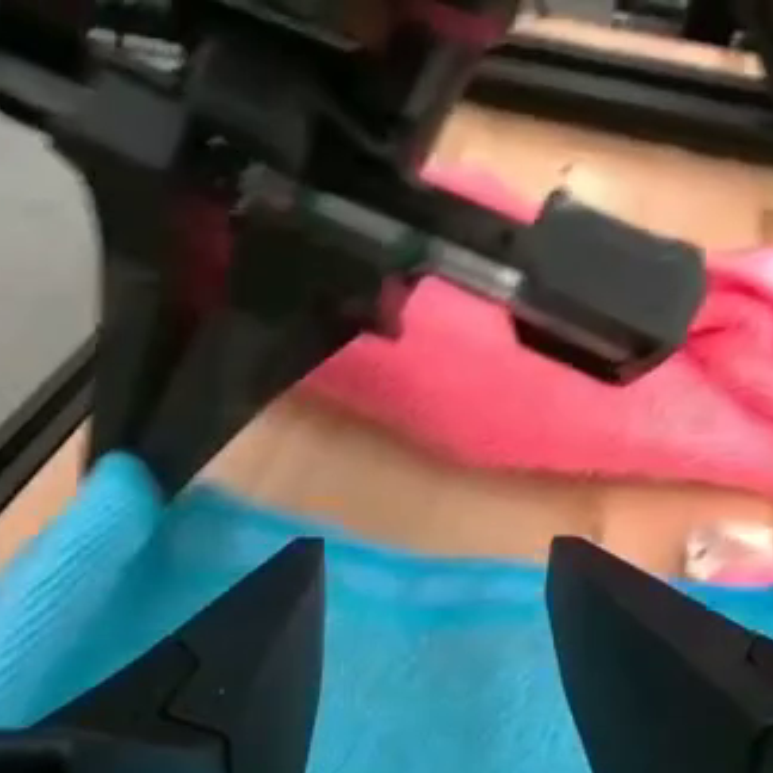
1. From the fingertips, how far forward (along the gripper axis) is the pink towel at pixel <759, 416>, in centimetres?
11.8
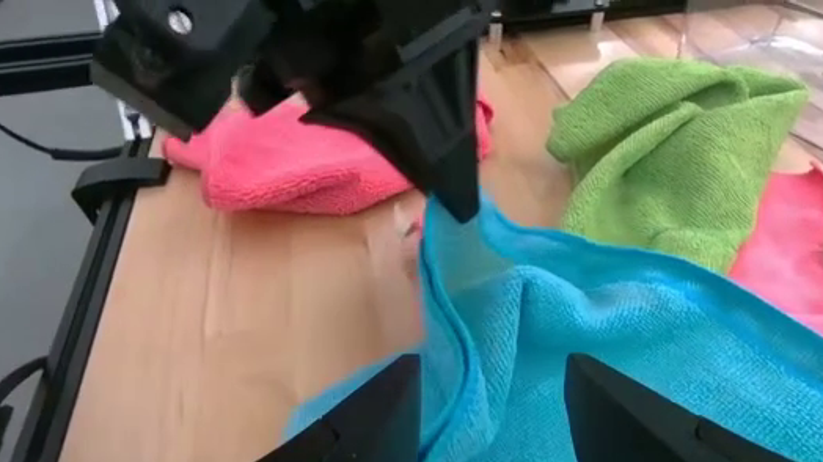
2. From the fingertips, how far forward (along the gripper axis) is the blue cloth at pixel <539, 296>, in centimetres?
9.8
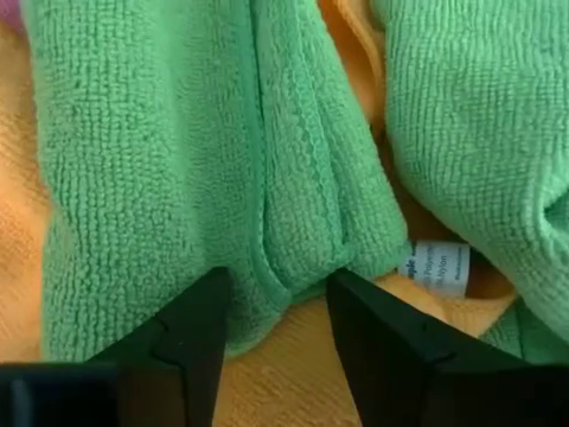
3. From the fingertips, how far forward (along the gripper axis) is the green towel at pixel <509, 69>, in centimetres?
1.2
